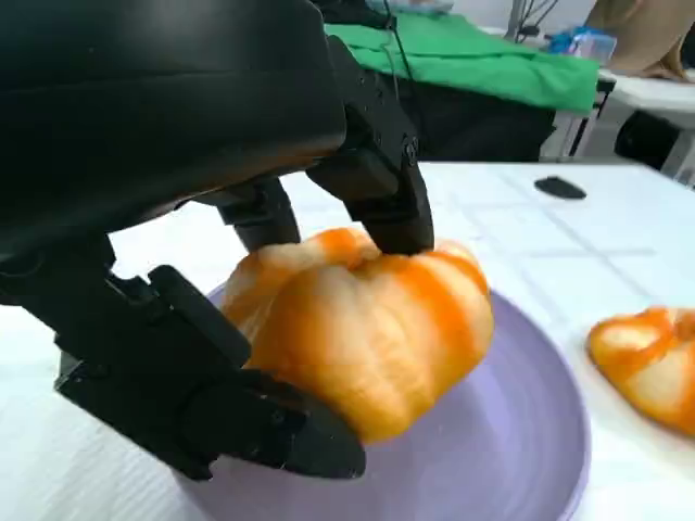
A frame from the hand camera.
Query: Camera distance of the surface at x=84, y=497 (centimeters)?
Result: 17.1 centimeters
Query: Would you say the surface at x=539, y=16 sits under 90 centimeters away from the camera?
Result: no
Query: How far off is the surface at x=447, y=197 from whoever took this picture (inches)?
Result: 18.1 inches
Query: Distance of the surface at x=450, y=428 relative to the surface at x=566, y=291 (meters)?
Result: 0.175 meters
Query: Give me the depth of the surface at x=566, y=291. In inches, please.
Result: 13.0 inches
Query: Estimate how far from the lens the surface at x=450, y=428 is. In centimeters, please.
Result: 21.3 centimeters
